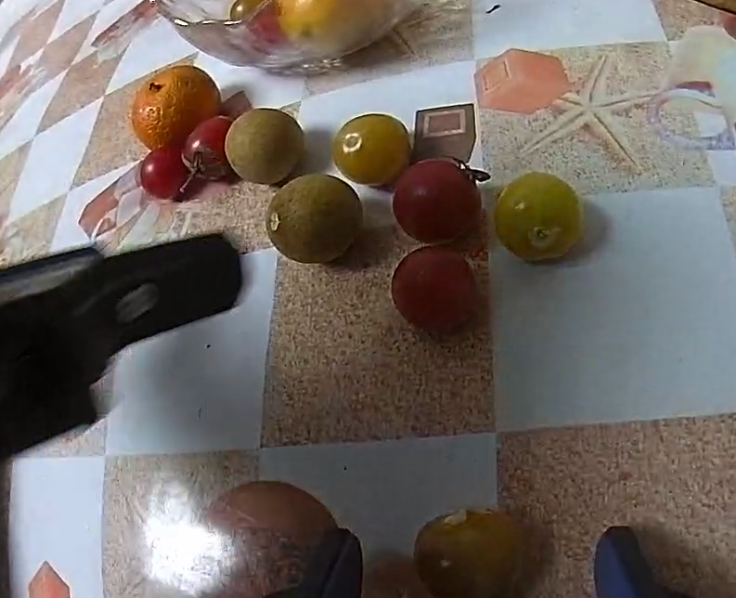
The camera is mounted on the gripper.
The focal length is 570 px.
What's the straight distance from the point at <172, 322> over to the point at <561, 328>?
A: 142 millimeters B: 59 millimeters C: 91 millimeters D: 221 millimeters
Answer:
C: 91 millimeters
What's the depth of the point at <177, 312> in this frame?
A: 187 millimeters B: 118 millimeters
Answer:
B: 118 millimeters
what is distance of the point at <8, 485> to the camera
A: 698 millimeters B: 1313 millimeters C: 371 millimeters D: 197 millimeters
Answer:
D: 197 millimeters
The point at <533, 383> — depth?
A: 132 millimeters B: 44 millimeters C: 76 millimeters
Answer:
A: 132 millimeters
